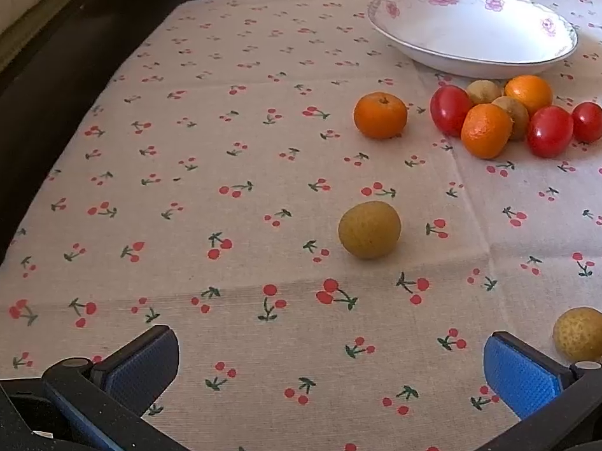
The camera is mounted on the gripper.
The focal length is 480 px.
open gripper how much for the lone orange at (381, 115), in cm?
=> 3.5 cm
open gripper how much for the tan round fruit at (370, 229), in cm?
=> 3.1 cm
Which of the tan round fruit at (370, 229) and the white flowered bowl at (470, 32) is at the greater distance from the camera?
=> the white flowered bowl
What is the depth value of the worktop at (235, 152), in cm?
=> 29.8 cm
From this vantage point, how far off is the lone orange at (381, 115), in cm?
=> 29.3 cm
